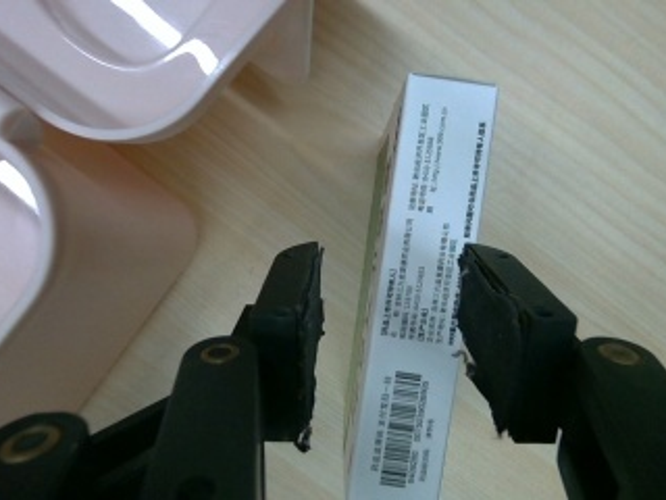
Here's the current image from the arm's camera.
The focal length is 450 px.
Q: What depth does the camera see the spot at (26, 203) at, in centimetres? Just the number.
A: 23.4
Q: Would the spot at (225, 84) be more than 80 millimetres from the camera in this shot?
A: Yes
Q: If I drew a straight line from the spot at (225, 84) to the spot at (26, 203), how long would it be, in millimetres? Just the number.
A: 170
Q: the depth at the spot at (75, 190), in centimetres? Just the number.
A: 11.9
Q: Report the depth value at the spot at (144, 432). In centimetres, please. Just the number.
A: 6.6
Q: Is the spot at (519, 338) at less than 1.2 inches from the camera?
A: No
